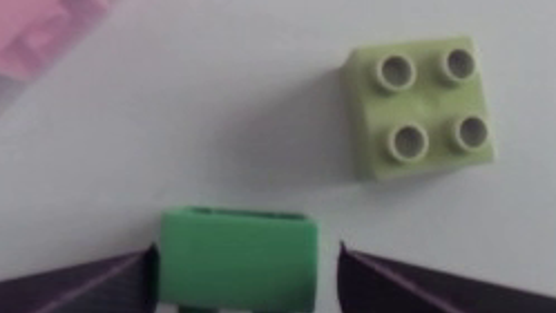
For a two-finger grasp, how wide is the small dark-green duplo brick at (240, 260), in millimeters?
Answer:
21 millimeters
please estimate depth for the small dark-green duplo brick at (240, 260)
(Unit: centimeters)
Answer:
9.6 centimeters
